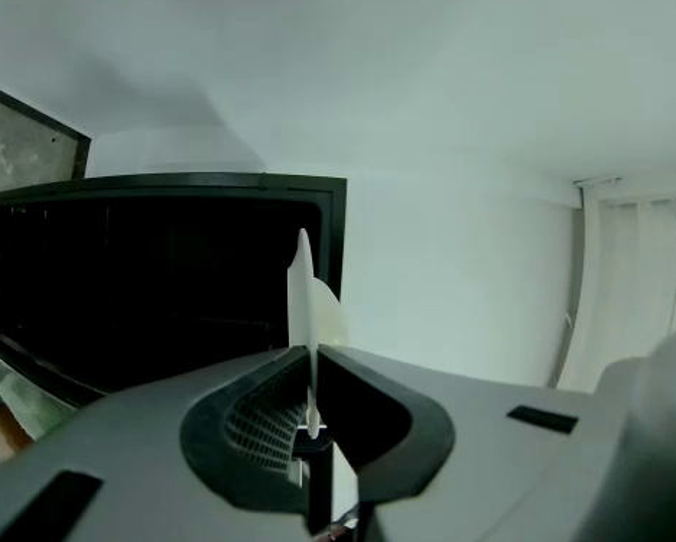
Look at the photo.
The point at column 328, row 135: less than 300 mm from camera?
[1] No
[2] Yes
[1]
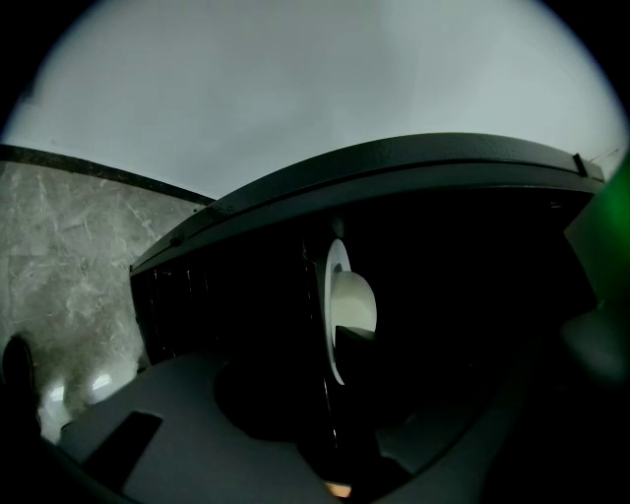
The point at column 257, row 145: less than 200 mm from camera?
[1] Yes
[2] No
[2]
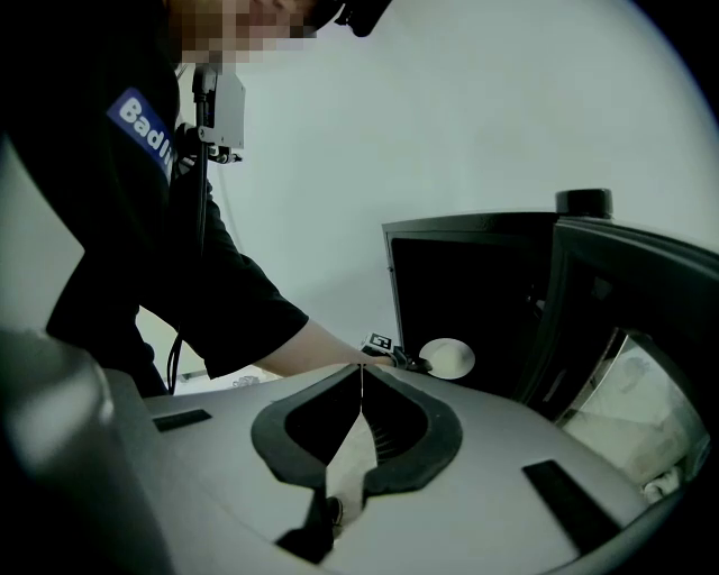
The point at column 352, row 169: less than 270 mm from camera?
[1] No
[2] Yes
[1]
